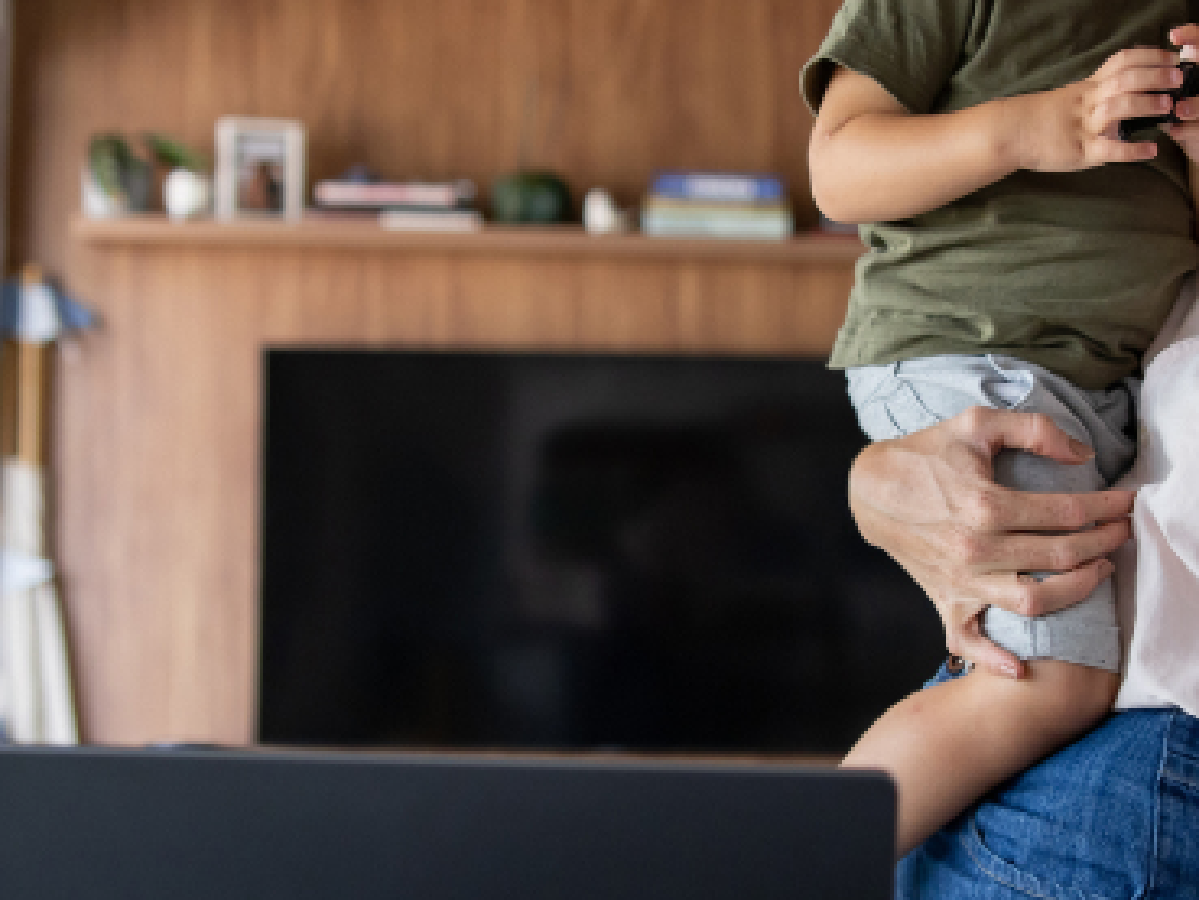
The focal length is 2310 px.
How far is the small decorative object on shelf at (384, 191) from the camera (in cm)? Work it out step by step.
Endpoints: (310, 188), (477, 196)
True size ≈ 35.4 cm
Size in the image = √((477 − 310)² + (196 − 188)²) = 167 px
Depth = focal length × true size / size in the image = 2310 × 35.4 / 167 = 489.7 cm
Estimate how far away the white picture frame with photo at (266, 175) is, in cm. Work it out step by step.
Endpoints: (261, 117), (261, 220)
True size ≈ 22.1 cm
Size in the image = 220 − 117 = 103 px
Depth = focal length × true size / size in the image = 2310 × 22.1 / 103 = 495.6 cm
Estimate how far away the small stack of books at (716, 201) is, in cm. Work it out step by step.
Endpoints: (640, 206), (793, 213)
True size ≈ 33.0 cm
Size in the image = √((793 − 640)² + (213 − 206)²) = 153 px
Depth = focal length × true size / size in the image = 2310 × 33.0 / 153 = 498.2 cm
